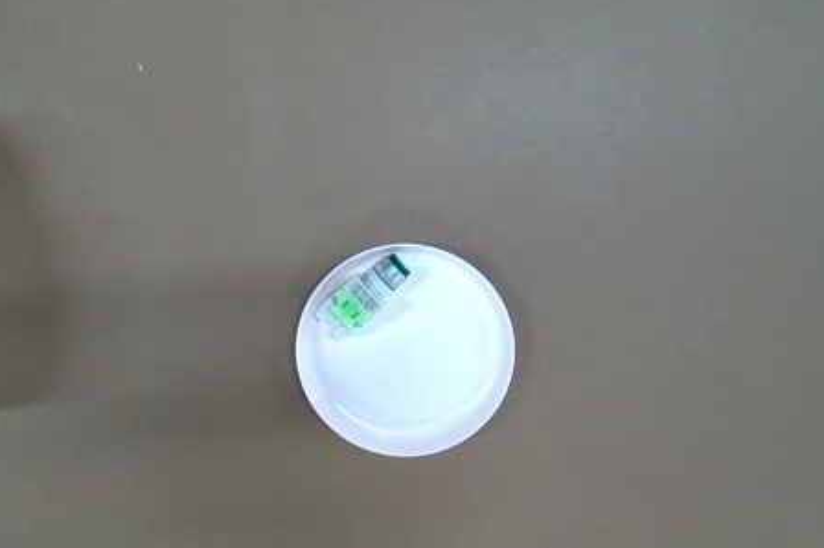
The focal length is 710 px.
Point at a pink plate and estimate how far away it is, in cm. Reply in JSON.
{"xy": [431, 398], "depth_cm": 62.1}
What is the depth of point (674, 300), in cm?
59.8
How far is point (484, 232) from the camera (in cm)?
59.6
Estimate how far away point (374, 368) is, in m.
0.620
